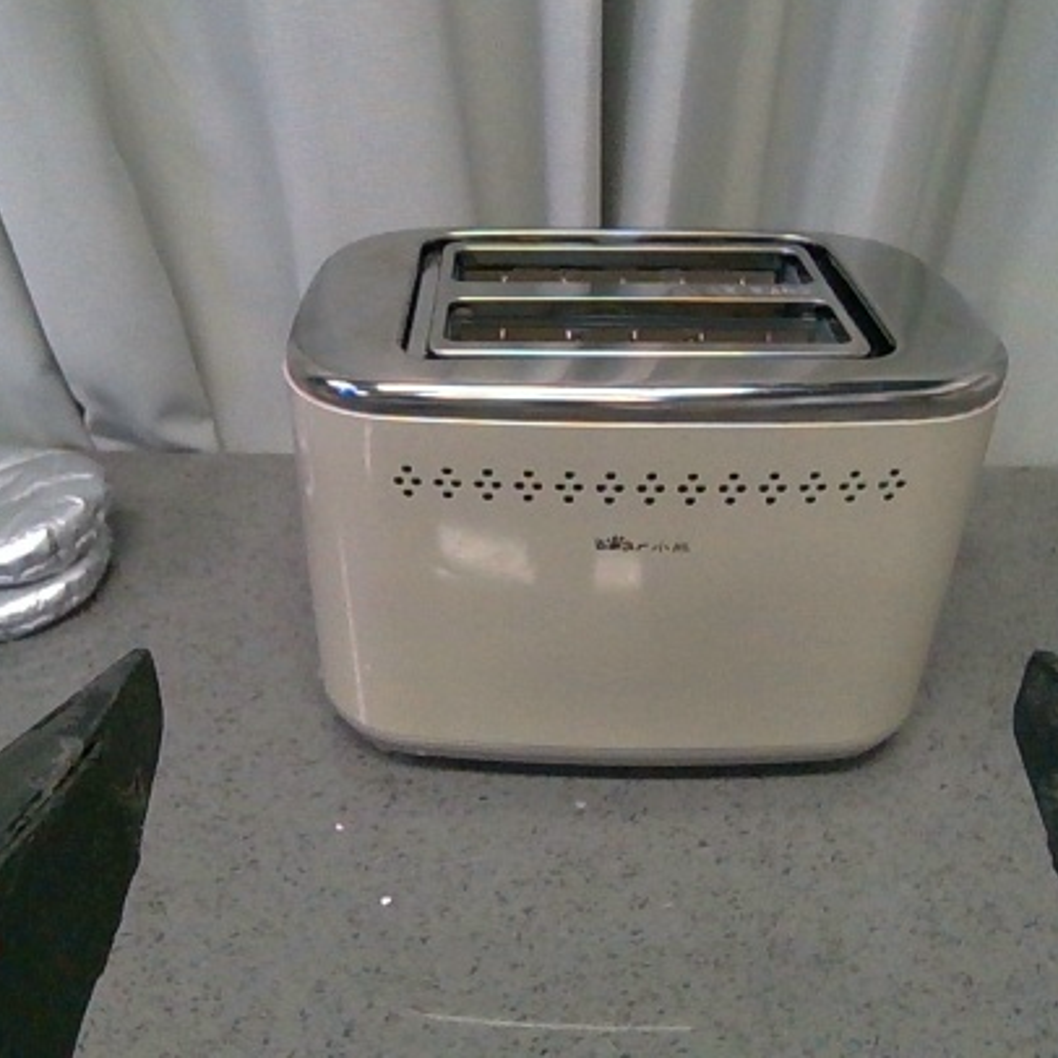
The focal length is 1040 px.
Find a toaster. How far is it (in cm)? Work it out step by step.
Location: (642, 483)
Edge pixels: (303, 490), (967, 504)
Span in the image = √((967 − 303)² + (504 − 490)²) = 664 px
Real span ≈ 22.9 cm
Depth = focal length × real span ÷ span in the image = 1040 × 22.9 ÷ 664 = 35.9 cm
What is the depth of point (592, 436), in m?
0.330
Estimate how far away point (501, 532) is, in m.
0.352
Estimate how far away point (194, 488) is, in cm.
60.2
